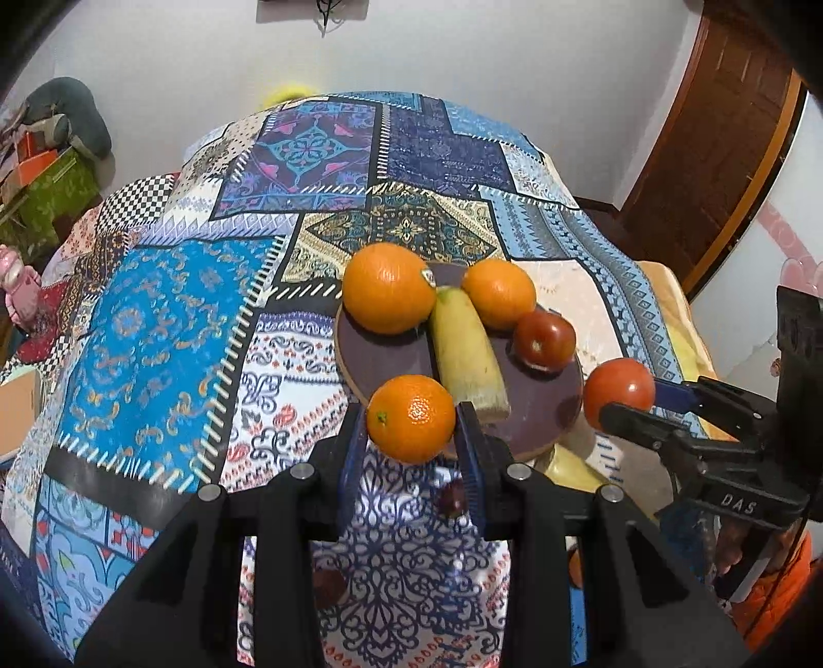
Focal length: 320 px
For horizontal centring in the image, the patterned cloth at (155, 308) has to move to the right.
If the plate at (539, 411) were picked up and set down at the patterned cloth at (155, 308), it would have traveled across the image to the left.
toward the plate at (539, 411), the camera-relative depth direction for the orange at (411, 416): farther
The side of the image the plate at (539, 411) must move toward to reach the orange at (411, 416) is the left.
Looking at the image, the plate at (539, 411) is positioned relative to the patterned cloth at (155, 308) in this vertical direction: down.
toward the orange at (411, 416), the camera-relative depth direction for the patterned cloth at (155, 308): closer
